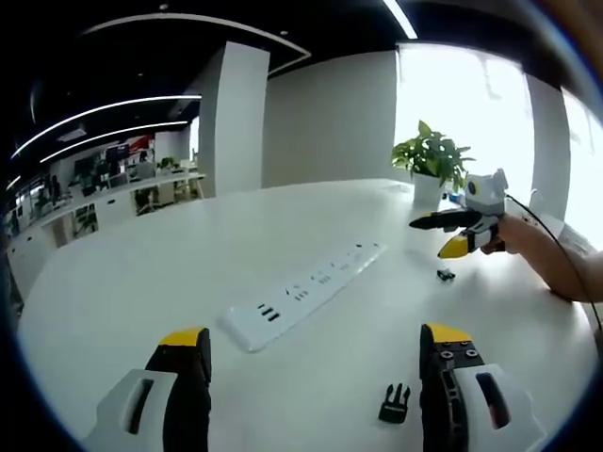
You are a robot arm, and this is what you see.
As for the white table located at column 141, row 282 and the potted plant located at column 431, row 160, the farther away is the potted plant.
Of the spot at pixel column 262, row 250 and the long white power strip located at column 301, row 294, the lower depth value goes to the long white power strip located at column 301, row 294.
A string stretched from the white table located at column 141, row 282 to the potted plant located at column 431, row 160 would measure 90 centimeters.
By my estimate, the spot at pixel column 243, row 382 is 11 centimeters from the camera.
Seen from the camera, the spot at pixel column 224, row 124 lies at a depth of 186 centimeters.
